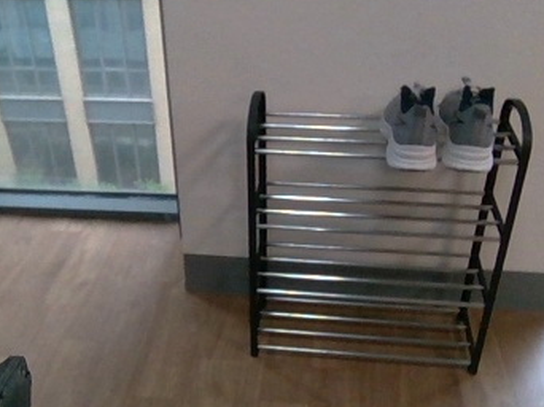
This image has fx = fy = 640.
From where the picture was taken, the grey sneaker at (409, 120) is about 104 centimeters away.
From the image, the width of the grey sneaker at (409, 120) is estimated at 9 centimeters.
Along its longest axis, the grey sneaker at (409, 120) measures 13 centimeters.
